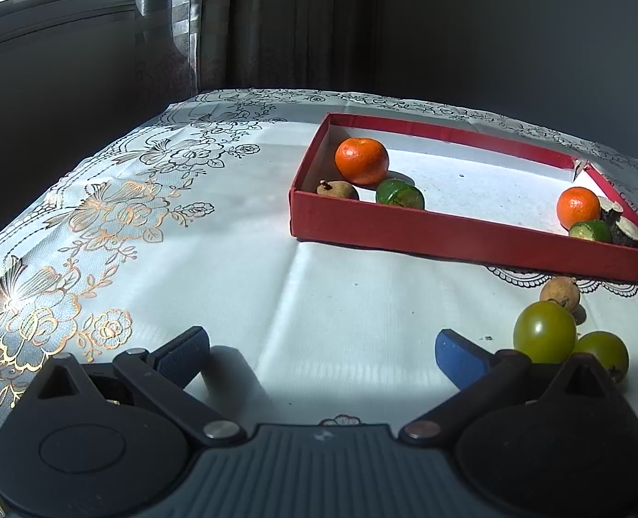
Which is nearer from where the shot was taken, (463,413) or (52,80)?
(463,413)

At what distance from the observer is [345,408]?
0.133 metres

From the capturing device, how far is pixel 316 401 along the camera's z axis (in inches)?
5.34

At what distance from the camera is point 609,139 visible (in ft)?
3.161

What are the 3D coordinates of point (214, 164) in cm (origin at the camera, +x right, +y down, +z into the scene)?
(-10.0, -9.0, 30.9)

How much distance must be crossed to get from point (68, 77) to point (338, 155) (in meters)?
0.652

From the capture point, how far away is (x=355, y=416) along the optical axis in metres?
0.130

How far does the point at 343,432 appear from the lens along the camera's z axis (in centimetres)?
6.2

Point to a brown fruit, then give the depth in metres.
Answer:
[560,292], 0.161 metres

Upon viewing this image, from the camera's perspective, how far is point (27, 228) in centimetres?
22.4

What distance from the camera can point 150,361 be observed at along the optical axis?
9.7cm

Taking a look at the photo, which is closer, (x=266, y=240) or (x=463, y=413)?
(x=463, y=413)

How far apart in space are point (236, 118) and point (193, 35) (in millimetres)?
306

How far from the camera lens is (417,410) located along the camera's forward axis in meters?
0.132

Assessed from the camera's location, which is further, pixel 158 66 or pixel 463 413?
pixel 158 66

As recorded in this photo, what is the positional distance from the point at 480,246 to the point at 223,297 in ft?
0.516

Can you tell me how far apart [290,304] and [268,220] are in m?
0.081

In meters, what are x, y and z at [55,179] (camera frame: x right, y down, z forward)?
(-0.567, -0.164, 0.562)
